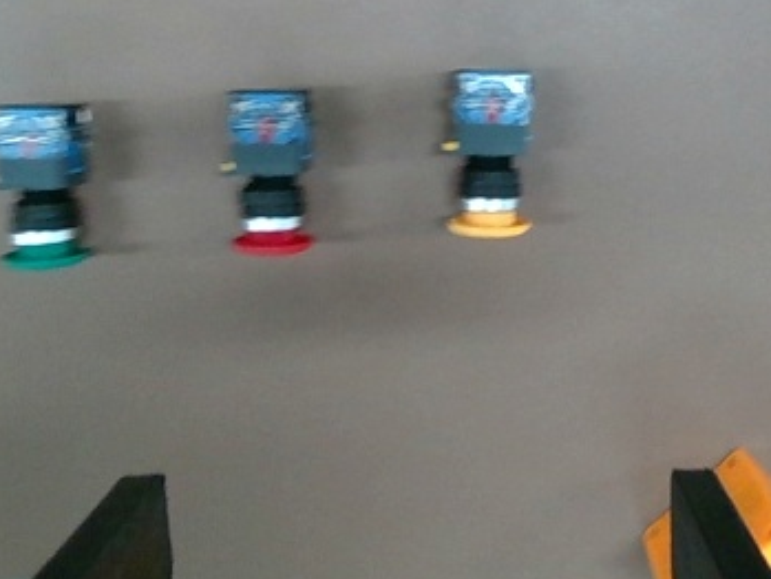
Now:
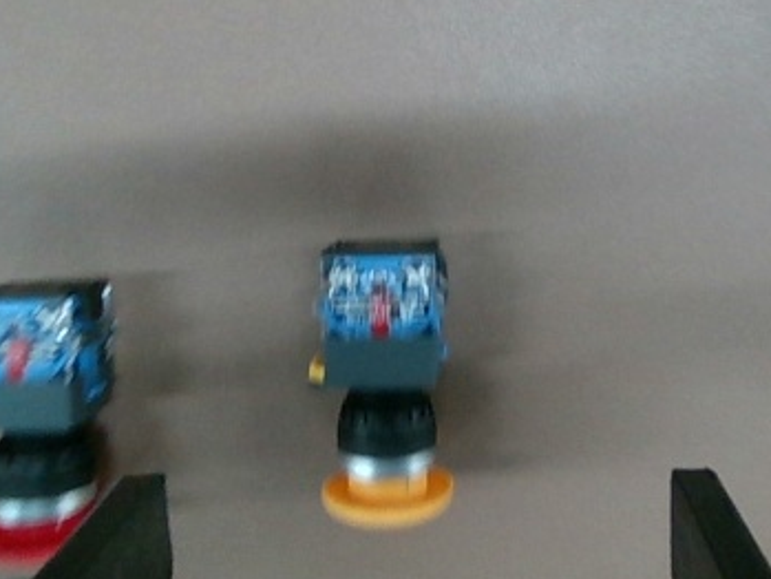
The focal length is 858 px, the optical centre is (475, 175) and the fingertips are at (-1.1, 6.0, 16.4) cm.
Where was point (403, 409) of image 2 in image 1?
[502, 170]
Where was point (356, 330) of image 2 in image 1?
[477, 119]
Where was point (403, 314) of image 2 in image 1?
[506, 111]
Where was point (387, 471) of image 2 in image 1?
[490, 207]
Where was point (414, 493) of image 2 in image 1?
[505, 222]
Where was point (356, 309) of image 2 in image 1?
[477, 107]
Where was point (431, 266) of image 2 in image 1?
[528, 83]
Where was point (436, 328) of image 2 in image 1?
[526, 121]
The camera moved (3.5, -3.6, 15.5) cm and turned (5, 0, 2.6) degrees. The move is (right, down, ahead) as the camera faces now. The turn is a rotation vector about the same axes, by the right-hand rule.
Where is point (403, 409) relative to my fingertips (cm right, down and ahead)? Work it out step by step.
Match in image 1: (502, 170)
Lens distortion: small
With the camera's turn undone = (502, 170) rotated by (-5, 0, -2.6) degrees = (504, 244)
Shift in y = 244 - 409 = -165 px
Pixels from centre = 244 - 175 = 69 px
Depth = (focal length * move down - pixels from centre * move ahead) / shift = (858 * (-3.6) - 69 * 15.5) / (-165) = (-3088.8 - 1069.5) / (-165) = -4158.3 / (-165) = 25.2 cm
Right of the camera = (x - centre x) * depth / focal length = (403 - 475) * 25.2 / 858 = -2.1 cm
Down from the camera = (y - centre y) * depth / focal length = (409 - 175) * 25.2 / 858 = 6.9 cm
Offset = (right, down, depth) - fingertips = (-2.1, 6.9, 25.2) - (-1.1, 6.0, 16.4) = (-1.0, 0.9, 8.8) cm
Would closing now pinch that exact spot? no
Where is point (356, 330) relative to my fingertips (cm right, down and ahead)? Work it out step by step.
Match in image 1: (477, 119)
Lens distortion: small
With the camera's turn undone = (477, 119) rotated by (-5, 0, -2.6) degrees = (476, 194)
Shift in y = 194 - 330 = -136 px
Pixels from centre = 194 - 175 = 19 px
Depth = (focal length * move down - pixels from centre * move ahead) / shift = (858 * (-3.6) - 19 * 15.5) / (-136) = (-3088.8 - 294.5) / (-136) = -3383.3 / (-136) = 24.9 cm
Right of the camera = (x - centre x) * depth / focal length = (356 - 475) * 24.9 / 858 = -3.5 cm
Down from the camera = (y - centre y) * depth / focal length = (330 - 175) * 24.9 / 858 = 4.5 cm
Offset = (right, down, depth) - fingertips = (-3.5, 4.5, 24.9) - (-1.1, 6.0, 16.4) = (-2.4, -1.5, 8.5) cm
Would closing now pinch that exact spot? no
